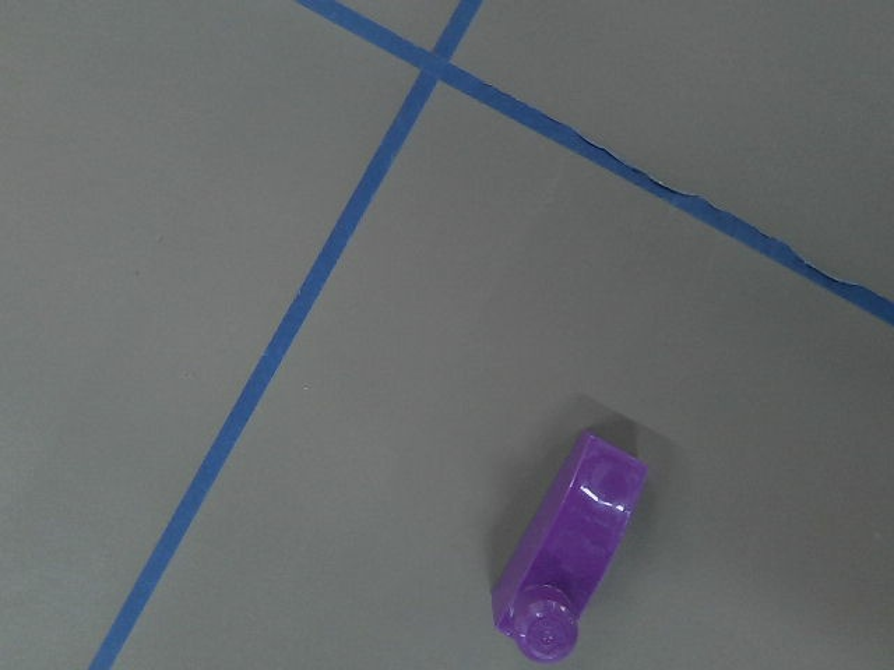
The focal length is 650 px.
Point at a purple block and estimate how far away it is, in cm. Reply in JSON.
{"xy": [560, 561], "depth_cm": 27.9}
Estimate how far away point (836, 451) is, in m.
0.31
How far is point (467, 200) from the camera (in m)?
0.32
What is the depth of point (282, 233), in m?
0.32
